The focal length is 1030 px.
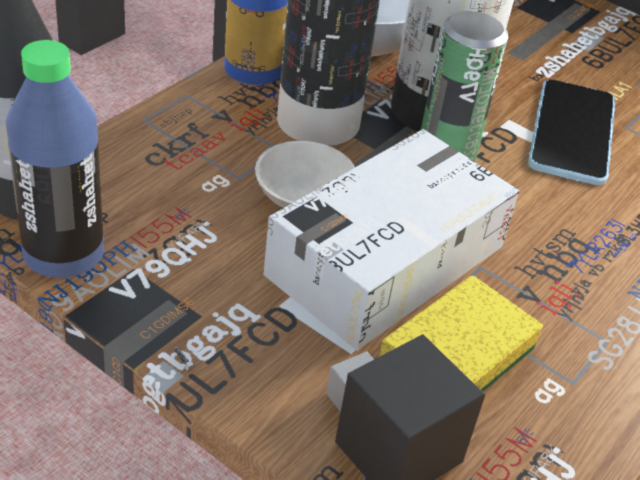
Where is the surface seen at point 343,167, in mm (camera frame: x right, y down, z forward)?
(20, -61, 860)

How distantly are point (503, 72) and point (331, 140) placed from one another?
0.227 metres

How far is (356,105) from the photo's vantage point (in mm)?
898

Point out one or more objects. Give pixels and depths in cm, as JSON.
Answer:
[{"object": "box", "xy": [387, 236], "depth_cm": 73.8}, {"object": "bottle", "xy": [55, 166], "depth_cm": 68.9}]

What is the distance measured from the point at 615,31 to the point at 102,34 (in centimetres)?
178.0

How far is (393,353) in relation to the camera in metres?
0.642

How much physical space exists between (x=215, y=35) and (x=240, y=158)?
1.546 m

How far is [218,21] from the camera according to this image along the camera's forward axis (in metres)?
2.338

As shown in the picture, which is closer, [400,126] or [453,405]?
[453,405]

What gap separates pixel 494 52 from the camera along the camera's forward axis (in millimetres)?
818

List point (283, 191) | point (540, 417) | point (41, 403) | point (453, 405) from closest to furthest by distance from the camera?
point (453, 405) → point (540, 417) → point (283, 191) → point (41, 403)

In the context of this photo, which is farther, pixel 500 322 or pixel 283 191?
pixel 283 191

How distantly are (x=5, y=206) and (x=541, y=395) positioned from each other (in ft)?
1.403

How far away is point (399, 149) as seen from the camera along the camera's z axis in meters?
0.816

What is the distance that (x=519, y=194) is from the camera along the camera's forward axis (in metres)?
0.888

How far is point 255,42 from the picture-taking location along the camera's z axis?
938mm

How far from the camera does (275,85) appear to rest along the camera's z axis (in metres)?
0.972

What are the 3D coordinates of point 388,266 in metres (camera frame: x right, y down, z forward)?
(0.048, 0.018, 0.715)
